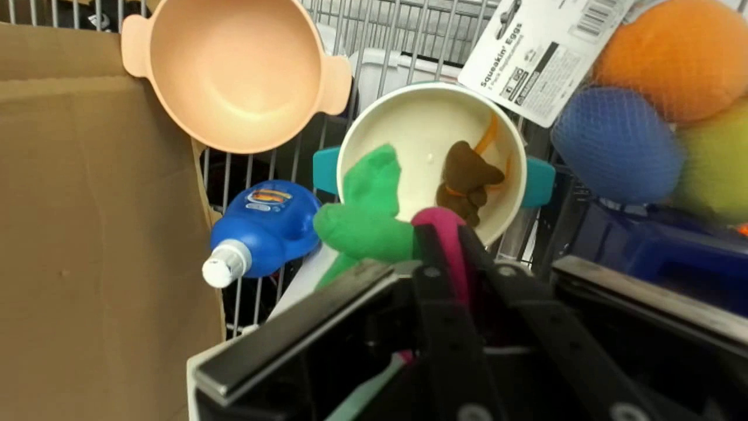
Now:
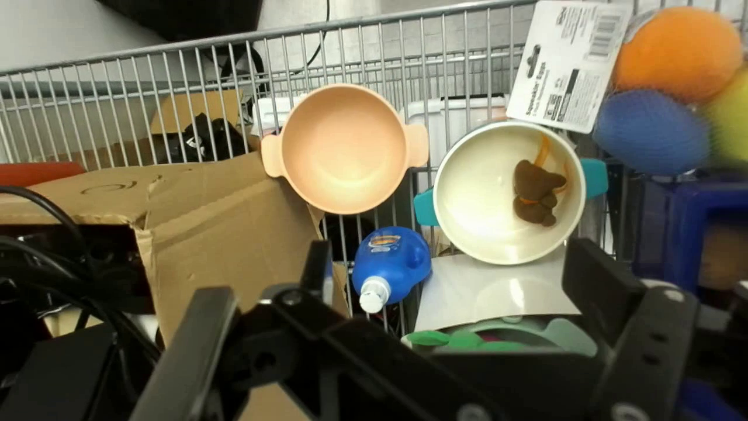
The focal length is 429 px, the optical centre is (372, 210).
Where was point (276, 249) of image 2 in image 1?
[113, 174]
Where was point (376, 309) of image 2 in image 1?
[221, 284]
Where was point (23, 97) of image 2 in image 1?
out of view
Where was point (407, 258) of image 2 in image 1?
[288, 225]
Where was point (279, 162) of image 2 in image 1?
[143, 57]
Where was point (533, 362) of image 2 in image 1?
on the gripper
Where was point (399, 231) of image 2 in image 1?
[294, 190]
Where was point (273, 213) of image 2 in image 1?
[120, 125]
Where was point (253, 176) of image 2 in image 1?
[98, 66]
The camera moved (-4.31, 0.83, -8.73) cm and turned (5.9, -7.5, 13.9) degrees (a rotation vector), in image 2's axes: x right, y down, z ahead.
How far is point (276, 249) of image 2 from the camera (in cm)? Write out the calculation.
In image 1: (113, 174)
Lens distortion: small
With the camera's turn undone = (113, 174) rotated by (-5.9, 7.5, -13.9) degrees = (187, 272)
Shift in x = 187 − 276 = -89 px
Pixels from centre = 187 − 372 = -185 px
Depth = (focal length × move right − pixels from centre × move ahead) / shift = (429 × (-4.31) − (-185) × (-8.73)) / (-89) = (-1848.99 − 1615.05) / (-89) = -3464.04 / (-89) = 38.9 cm
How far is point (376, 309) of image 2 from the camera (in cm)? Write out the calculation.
In image 1: (221, 284)
Lens distortion: small
With the camera's turn undone = (221, 284) rotated by (-5.9, 7.5, -13.9) degrees = (305, 354)
Shift in x = 305 − 376 = -71 px
Pixels from centre = 305 − 372 = -67 px
Depth = (focal length × move right − pixels from centre × move ahead) / shift = (429 × (-4.31) − (-67) × (-8.73)) / (-71) = (-1848.99 − 584.91) / (-71) = -2433.9 / (-71) = 34.3 cm
